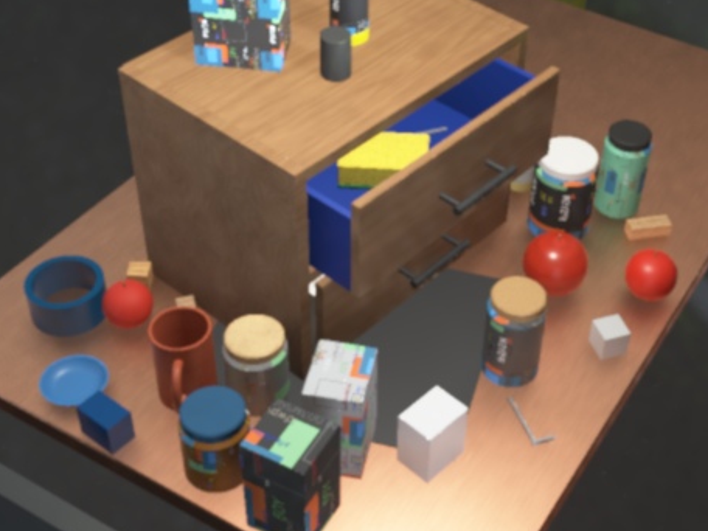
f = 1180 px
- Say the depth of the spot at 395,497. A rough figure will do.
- Around 1.3 meters.
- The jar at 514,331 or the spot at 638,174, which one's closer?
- It's the jar at 514,331.
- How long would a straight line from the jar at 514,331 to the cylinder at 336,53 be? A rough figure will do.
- Roughly 0.4 meters in a straight line.
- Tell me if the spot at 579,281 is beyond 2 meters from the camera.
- Nope
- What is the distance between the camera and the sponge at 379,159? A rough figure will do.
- It's 1.4 meters away.
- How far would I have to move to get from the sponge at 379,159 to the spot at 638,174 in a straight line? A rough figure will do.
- Around 0.4 meters, point to point.
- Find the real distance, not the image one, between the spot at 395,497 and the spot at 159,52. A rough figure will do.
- They're about 0.6 meters apart.
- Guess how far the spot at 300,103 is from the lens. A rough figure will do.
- About 1.3 meters.
